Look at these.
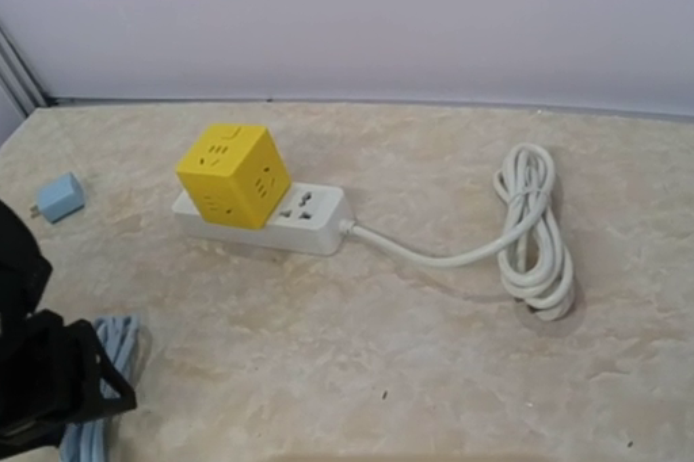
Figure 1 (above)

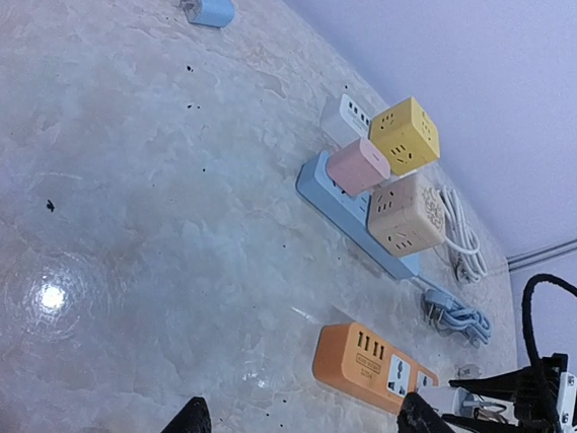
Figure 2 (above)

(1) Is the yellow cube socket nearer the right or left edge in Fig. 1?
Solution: Left
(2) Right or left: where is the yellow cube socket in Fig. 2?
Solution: Right
